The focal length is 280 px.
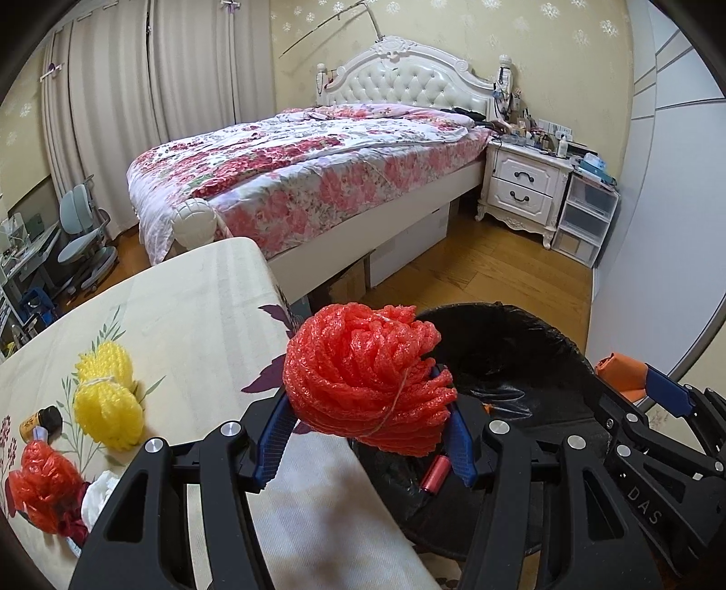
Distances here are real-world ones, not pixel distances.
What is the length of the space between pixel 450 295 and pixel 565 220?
96.8 centimetres

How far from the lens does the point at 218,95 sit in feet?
6.236

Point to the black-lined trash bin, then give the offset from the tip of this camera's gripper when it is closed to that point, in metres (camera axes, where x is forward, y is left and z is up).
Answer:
[558,363], offset (0.136, -0.229, -0.034)

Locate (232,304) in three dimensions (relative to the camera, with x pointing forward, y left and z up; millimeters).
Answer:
(225, 116, 1)

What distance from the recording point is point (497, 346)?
322 mm

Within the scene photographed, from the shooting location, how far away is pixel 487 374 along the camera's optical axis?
0.342m

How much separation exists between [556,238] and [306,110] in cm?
205.4

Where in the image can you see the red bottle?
(435, 474)

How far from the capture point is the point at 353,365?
85 mm

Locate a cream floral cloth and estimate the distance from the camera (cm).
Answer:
(190, 309), 21.9 cm

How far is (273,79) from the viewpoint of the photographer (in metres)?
2.229

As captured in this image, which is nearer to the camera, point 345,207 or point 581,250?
point 345,207

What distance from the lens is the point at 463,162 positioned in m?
1.229

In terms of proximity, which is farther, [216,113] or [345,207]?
[216,113]

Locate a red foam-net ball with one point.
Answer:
(367,376)

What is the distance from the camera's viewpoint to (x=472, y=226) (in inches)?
63.98

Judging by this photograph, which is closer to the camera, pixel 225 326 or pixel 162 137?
pixel 225 326

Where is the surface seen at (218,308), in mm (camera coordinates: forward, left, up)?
(220, 128, -3)

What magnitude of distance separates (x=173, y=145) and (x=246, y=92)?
1409mm

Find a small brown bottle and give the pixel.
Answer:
(43, 424)

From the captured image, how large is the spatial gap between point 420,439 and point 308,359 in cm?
5.1

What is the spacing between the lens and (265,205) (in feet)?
1.870

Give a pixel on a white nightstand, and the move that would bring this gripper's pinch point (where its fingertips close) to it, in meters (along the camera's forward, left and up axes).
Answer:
(521, 186), offset (1.208, -0.919, 0.730)
